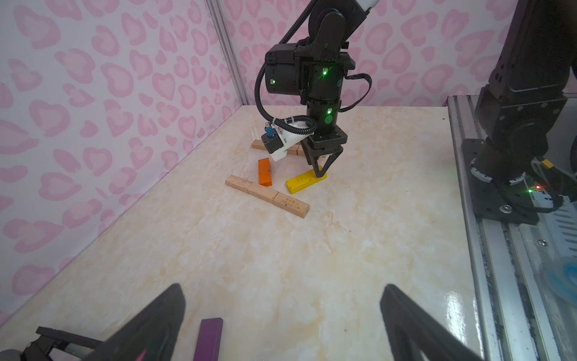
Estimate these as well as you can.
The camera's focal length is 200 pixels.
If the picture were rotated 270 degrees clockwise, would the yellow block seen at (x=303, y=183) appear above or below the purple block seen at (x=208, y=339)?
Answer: above
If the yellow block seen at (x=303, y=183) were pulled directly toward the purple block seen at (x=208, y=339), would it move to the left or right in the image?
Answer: left
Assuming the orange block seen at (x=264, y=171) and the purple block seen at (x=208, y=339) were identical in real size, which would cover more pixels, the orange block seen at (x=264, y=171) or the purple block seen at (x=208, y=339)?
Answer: the purple block
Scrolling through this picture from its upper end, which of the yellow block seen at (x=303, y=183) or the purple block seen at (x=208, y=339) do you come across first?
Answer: the yellow block
